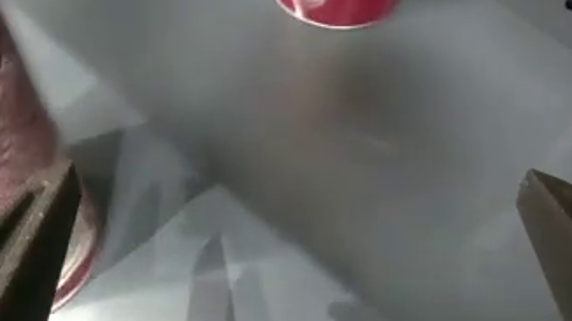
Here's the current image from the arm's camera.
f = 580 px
Input: Identify the one closer to the camera: the spot at [197, 234] or the spot at [293, 60].
Output: the spot at [197, 234]
Input: Can you tell how far the spot at [460, 174] is from the camera, in metres?
Output: 0.244 m
Input: Can you tell if the spot at [100, 218] is more than 0.5 m away from the camera? Write 1 for yes and 0 for no.
Output: 0
Input: Estimate the camera's range to the spot at [169, 249]. Give it in metres.
Output: 0.218 m
Input: Between the spot at [218, 286] and the spot at [169, 249], what's the distance, in metres?
Output: 0.024 m
Input: If I'm looking through this camera, how far away is the spot at [169, 251], in metres?
Output: 0.217 m
